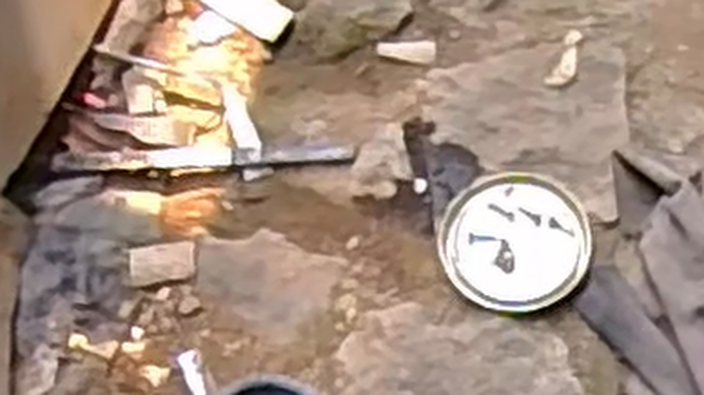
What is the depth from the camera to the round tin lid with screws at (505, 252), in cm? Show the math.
Opposite edges: (436, 243), (593, 243)
Real size across the view ≈ 11.2 cm
Size in pixels = 593 - 436 = 157 px
Focal length ≈ 1260 px
Distance from the camera = focal length × real size / size in pixels = 1260 × 11.2 / 157 = 89.9 cm
